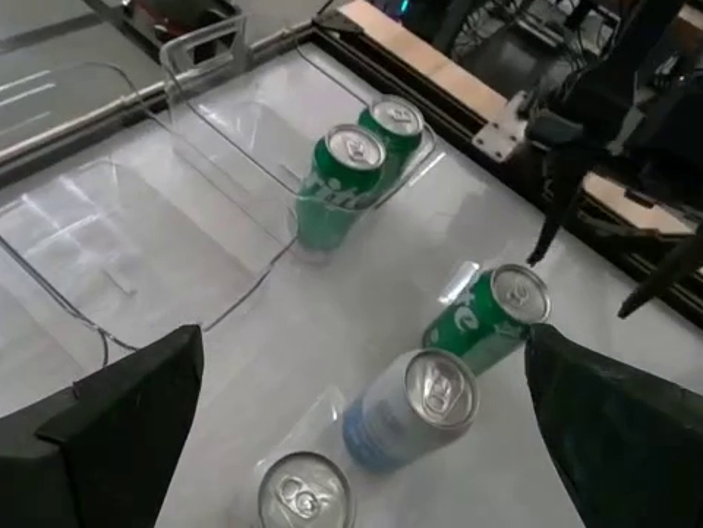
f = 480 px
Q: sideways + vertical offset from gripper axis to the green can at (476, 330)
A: Move 11.5 centimeters right and 12.5 centimeters down.
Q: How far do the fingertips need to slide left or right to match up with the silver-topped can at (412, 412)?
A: Close to 4.6 centimeters right.
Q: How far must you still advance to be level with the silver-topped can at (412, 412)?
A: About 15.5 centimeters, forward only.
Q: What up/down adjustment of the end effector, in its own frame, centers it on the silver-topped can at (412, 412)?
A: The gripper should go 13.3 centimeters down.
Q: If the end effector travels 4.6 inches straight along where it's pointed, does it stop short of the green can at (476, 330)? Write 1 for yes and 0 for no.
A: 1
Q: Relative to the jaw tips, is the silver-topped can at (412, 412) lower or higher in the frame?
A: The silver-topped can at (412, 412) is lower in the frame.
